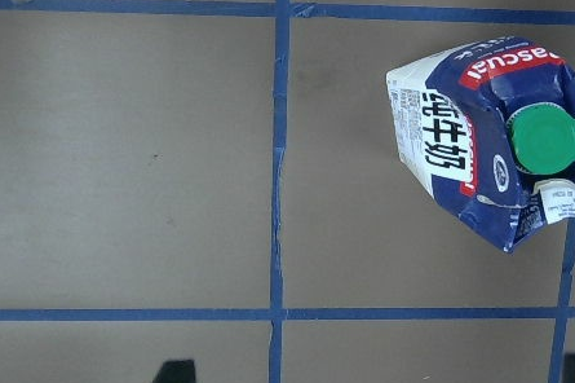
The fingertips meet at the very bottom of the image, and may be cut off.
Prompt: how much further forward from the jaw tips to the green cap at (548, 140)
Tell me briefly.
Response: About 4.4 inches, forward only.

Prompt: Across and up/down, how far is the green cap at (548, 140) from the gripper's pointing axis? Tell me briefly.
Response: It's 3.3 inches to the right and 2.1 inches up.

